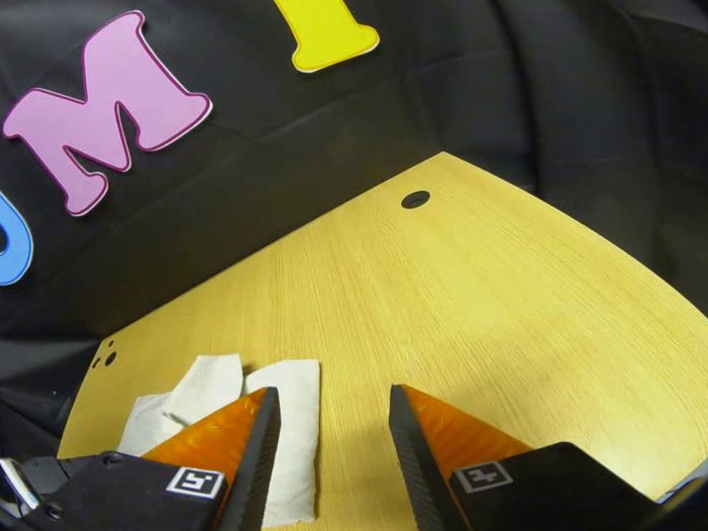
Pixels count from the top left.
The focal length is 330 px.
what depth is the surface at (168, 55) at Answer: Around 13.3 inches.
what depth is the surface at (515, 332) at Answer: Around 10.9 inches.
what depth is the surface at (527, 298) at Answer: Around 11.7 inches.
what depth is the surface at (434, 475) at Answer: Around 3.1 inches.
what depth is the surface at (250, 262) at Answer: Around 25.9 inches.
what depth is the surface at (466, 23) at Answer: Around 15.7 inches.
